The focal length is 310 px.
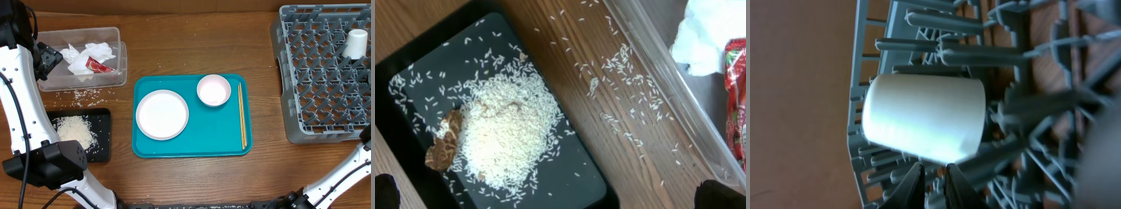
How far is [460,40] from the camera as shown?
0.350m

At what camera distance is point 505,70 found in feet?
1.152

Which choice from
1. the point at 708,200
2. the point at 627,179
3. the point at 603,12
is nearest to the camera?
the point at 708,200

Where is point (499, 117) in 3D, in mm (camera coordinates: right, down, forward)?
(-71, 14, 358)

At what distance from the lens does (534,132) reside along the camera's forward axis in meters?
0.359

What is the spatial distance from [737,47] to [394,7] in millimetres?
374

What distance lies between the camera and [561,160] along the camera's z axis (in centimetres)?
36.3

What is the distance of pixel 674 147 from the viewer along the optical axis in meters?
0.355

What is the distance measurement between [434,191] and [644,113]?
0.851ft

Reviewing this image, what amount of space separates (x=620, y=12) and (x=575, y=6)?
0.049 meters

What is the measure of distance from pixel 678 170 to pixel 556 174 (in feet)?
0.450

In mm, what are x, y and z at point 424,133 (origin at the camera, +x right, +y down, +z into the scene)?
(-164, 35, 370)

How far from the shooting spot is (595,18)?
0.340m

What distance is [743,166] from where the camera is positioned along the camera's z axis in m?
0.314

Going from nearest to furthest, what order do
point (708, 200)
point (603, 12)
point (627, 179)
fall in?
point (708, 200) → point (603, 12) → point (627, 179)

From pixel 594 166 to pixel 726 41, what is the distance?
7.48 inches

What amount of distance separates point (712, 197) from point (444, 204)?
34.7cm

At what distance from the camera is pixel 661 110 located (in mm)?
350

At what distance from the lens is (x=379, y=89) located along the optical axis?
1.177 feet

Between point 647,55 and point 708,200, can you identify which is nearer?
point 708,200

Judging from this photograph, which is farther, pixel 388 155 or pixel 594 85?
pixel 388 155

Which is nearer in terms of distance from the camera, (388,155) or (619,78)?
(619,78)

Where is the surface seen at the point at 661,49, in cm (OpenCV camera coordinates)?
(8.3, -4.5, 25.4)
